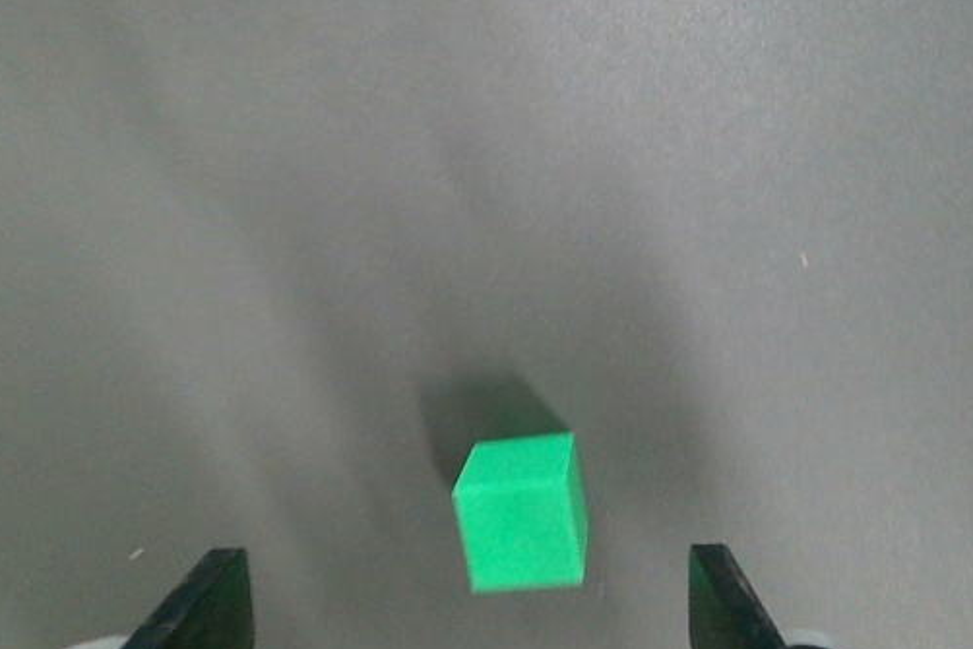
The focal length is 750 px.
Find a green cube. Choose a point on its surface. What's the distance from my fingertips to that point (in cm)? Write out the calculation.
Where the fingertips would meet: pixel (472, 596), depth ≈ 16.4 cm
Green cube: pixel (520, 506), depth ≈ 22.0 cm
Forward = object depth - fingertip depth = 22.0 - 16.4 = 5.6 cm
Right of the fingertips ≈ 1.1 cm
Down from the fingertips ≈ -0.5 cm
Distance = sqrt(forward^2 + right^2 + down^2) = sqrt(5.6^2 + 1.1^2 + (-0.5)^2) = 5.7 cm
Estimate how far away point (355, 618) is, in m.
0.28
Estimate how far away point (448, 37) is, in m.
0.23
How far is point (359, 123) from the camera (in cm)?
24.0
